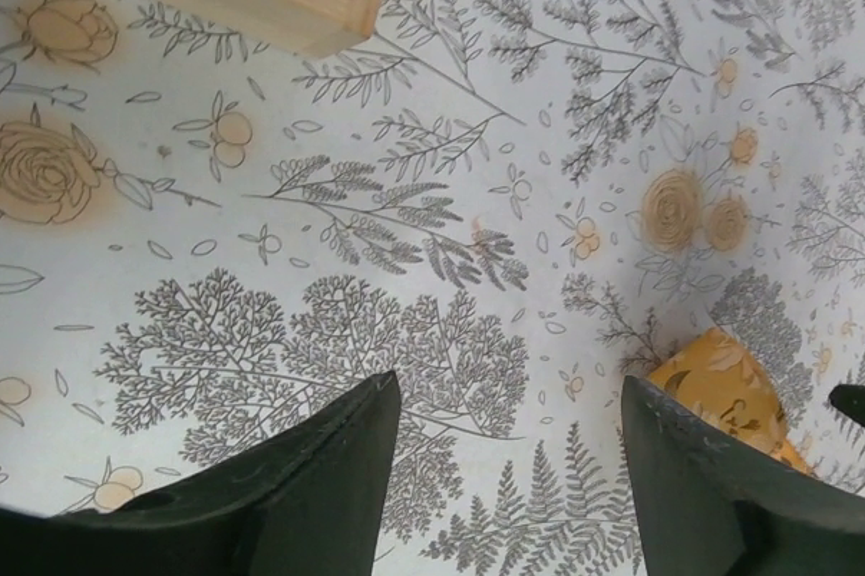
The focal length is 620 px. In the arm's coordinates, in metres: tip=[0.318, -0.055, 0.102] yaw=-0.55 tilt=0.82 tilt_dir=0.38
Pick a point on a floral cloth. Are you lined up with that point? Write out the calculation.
Floral cloth: at (228, 224)
Going straight down, the gripper lands at: (372, 310)
Offset right in the picture ≈ -0.045 m
Offset up in the picture ≈ 0.035 m
Picture right, in the arm's axes = (cos(yaw), sin(yaw)) = (cos(-0.55), sin(-0.55)) = (0.853, -0.523)
Picture up, in the arm's axes = (-sin(yaw), cos(yaw)) = (0.523, 0.853)
Move = offset right * picture right + offset up * picture up = -0.045 * (0.853, -0.523) + 0.035 * (0.523, 0.853) = (-0.020, 0.053) m
Goal = tip + move = (0.318, -0.055) + (-0.020, 0.053) = (0.298, -0.002) m
Distance to move = sqrt((-0.020)^2 + 0.053^2) = 0.057 m
Lined up (within 0.02 m)? 0.057 >= 0.02, so no
